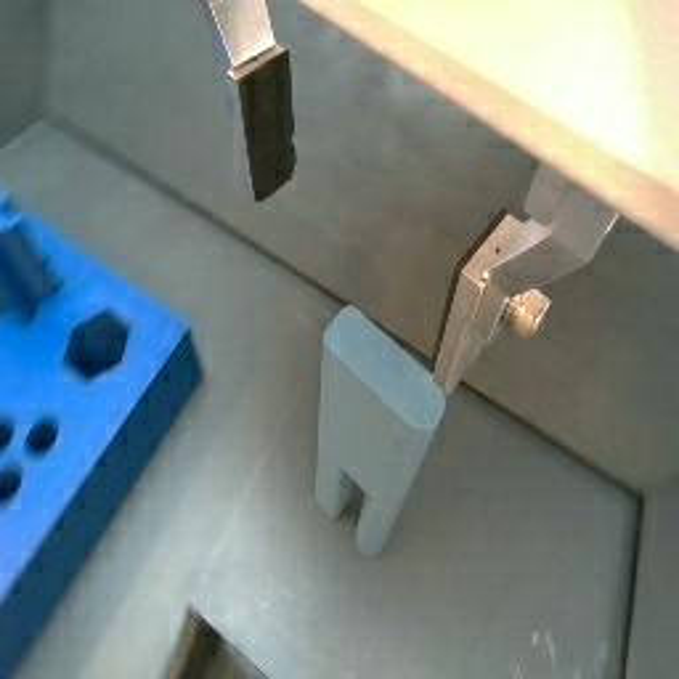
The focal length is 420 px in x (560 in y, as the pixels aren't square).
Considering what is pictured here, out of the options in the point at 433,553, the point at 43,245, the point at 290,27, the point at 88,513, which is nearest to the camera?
the point at 88,513

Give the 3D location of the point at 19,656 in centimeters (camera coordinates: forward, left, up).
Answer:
(24.0, 18.2, -13.9)

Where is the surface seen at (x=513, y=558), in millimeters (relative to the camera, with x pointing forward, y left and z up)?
(282, -125, -113)

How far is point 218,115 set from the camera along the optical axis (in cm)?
38.3

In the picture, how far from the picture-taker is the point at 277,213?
0.37 m

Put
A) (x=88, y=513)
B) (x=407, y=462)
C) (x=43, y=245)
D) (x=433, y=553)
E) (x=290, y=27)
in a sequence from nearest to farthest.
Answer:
(x=407, y=462), (x=88, y=513), (x=433, y=553), (x=43, y=245), (x=290, y=27)

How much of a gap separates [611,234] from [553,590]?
186mm

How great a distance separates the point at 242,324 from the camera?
1.160 ft

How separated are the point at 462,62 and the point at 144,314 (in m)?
0.27

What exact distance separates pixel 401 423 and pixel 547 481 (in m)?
0.21

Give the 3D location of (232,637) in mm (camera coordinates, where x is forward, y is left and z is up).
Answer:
(253, 61, -138)

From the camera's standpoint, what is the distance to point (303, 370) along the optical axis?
1.108 feet

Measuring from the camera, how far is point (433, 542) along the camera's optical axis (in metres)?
0.28

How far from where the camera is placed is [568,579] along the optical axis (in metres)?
0.28

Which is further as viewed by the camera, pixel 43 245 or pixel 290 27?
pixel 290 27

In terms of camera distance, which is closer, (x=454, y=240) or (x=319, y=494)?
(x=319, y=494)

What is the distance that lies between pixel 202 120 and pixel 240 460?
0.24 m

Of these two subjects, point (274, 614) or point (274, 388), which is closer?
point (274, 614)

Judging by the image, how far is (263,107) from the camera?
13.9 centimetres

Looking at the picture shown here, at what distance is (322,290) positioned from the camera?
1.225 ft

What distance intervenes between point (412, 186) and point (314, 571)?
0.743 feet

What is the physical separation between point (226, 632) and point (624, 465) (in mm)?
290

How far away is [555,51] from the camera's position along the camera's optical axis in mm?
68
